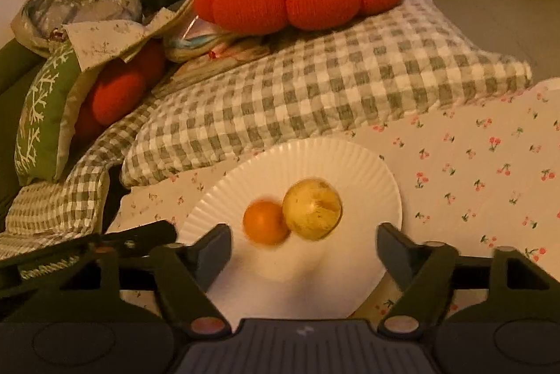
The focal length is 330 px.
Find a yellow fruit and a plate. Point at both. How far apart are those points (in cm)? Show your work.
Yellow fruit: pixel (312, 208), depth ≈ 25.9 cm
Plate: pixel (300, 278), depth ≈ 25.2 cm
Offset in the image plane ≈ 5.8 cm
Depth offset = 25.9 − 25.2 = 0.7 cm
Straight-line distance = √(offset in the image plane² + depth offset²) = √(5.8² + 0.7²) = 5.8 cm
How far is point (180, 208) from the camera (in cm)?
40.1
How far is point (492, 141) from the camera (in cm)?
28.6
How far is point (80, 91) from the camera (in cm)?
52.4
